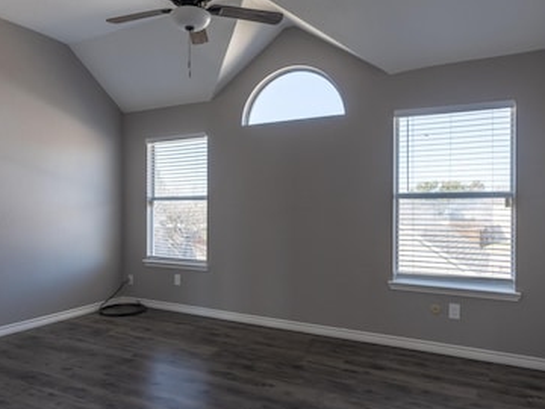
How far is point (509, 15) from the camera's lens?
3396mm

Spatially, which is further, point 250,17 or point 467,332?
point 467,332

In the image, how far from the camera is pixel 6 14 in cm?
389

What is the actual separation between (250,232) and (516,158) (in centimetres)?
251

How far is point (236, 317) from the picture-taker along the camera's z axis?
4.72m

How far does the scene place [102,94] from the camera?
5136 mm

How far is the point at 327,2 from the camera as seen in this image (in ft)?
11.8

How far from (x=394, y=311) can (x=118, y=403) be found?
2511 mm

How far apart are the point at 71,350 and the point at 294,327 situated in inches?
85.0

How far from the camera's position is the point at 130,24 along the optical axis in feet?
13.8

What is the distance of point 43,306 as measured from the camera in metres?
4.39

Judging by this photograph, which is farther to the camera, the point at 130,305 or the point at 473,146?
the point at 130,305

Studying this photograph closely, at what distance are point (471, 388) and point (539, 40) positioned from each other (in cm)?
266

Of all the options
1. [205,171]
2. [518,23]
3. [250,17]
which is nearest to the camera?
[250,17]

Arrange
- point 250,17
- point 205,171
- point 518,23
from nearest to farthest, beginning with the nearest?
point 250,17 < point 518,23 < point 205,171

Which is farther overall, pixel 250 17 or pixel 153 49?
pixel 153 49

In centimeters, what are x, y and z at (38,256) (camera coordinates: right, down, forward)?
(-253, 57, 434)

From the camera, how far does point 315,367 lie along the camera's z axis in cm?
345

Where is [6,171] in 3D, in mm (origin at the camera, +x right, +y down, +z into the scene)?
(-2685, -327, 4031)

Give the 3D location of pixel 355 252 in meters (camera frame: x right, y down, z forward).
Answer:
(0.76, 0.46, 4.18)

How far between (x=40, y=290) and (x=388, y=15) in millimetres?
4276

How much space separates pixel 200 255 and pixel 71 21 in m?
2.86

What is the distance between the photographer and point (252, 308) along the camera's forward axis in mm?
4655
